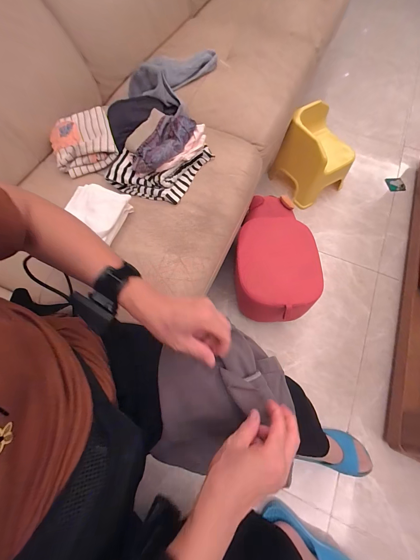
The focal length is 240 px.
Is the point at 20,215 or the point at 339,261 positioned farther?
the point at 339,261

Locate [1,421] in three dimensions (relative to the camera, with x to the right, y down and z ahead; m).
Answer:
(-0.165, 0.111, 0.192)

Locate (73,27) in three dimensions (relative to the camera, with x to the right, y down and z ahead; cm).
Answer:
(-37.5, -69.5, 67.1)

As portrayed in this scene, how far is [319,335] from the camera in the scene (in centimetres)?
82.6

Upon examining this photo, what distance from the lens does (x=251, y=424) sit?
30.8 centimetres

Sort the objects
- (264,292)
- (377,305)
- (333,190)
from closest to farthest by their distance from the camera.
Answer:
(264,292) → (377,305) → (333,190)

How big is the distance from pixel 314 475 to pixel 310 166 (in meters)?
1.04

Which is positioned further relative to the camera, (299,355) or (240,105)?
(240,105)

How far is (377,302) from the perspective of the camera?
2.849 ft

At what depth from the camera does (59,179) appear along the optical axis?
60.0 centimetres

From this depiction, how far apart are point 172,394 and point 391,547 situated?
72.4cm

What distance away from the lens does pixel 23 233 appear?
0.30 m

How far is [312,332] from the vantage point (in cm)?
83.3

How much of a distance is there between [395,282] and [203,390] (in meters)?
0.87

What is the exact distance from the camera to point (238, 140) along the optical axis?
2.359 feet

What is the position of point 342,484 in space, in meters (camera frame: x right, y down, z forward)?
(0.353, 0.542, 0.648)

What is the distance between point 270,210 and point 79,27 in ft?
2.43

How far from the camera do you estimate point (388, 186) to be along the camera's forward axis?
112.1 centimetres

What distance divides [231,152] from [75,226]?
1.689 feet

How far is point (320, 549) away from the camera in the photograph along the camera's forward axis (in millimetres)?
549

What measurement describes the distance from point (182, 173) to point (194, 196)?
0.07 metres

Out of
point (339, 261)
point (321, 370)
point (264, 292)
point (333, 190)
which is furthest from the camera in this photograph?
point (333, 190)

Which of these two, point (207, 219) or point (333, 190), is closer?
point (207, 219)
